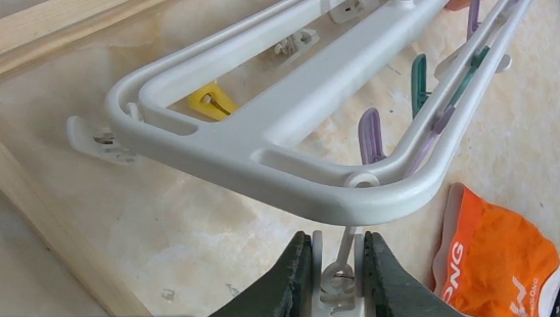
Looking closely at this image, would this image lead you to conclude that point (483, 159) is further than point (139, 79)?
Yes

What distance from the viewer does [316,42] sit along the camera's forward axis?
30.9 centimetres

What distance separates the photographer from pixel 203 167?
0.16 m

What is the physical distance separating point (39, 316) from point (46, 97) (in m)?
0.11

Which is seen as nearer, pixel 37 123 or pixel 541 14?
pixel 37 123

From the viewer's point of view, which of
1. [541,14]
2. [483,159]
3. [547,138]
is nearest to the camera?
[483,159]

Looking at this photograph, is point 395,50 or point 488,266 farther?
point 488,266

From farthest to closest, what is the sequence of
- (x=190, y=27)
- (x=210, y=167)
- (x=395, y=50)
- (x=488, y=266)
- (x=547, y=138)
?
(x=547, y=138) → (x=488, y=266) → (x=190, y=27) → (x=395, y=50) → (x=210, y=167)

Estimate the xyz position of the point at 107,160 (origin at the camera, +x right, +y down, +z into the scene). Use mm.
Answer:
(-90, 1, 248)

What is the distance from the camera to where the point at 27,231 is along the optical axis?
0.22 meters

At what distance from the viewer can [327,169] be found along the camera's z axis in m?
0.14

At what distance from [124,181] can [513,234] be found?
0.36 metres

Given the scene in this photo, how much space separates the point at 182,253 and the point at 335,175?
14.8 centimetres

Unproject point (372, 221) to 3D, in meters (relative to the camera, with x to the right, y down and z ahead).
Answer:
(0.028, 0.019, 0.129)

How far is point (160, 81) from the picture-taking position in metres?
0.20

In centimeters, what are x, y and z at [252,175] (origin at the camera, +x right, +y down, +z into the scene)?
(-0.8, 0.6, 14.6)

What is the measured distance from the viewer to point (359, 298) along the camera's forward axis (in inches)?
5.14

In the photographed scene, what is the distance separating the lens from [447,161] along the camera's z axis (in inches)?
5.53

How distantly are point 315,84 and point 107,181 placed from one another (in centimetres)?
12.8

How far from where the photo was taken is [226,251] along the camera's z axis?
0.27m

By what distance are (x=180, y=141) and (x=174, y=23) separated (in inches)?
5.65

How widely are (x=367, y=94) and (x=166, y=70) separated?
0.19 meters

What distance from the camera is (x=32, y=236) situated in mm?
224
